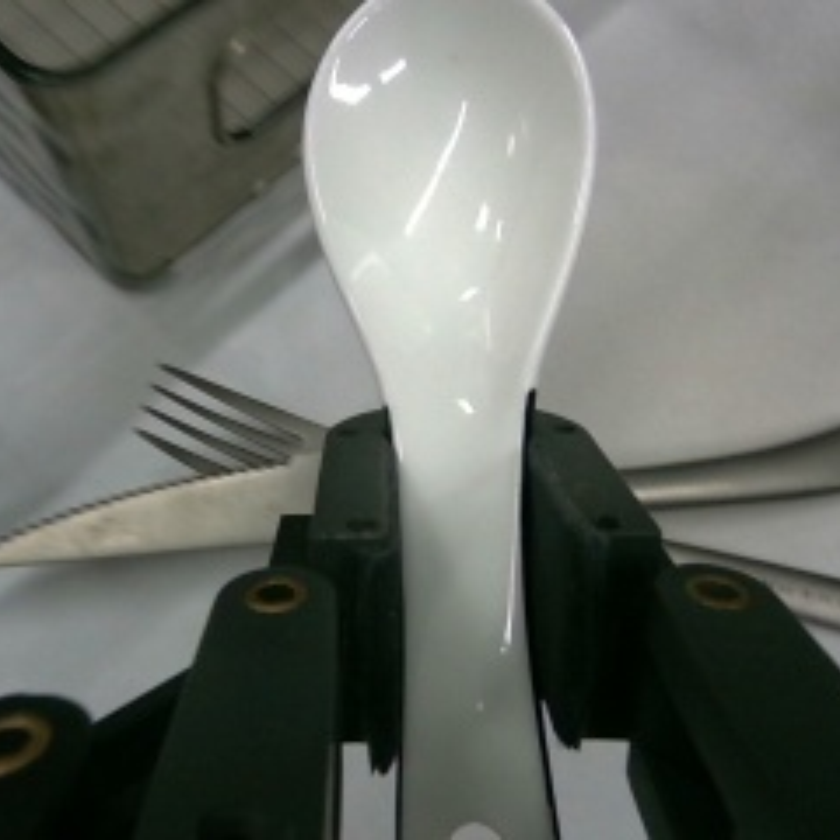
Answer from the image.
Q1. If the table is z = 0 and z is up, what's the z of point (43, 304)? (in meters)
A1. 0.000m

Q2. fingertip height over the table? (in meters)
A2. 0.076m

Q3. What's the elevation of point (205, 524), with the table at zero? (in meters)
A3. 0.015m

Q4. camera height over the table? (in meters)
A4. 0.183m

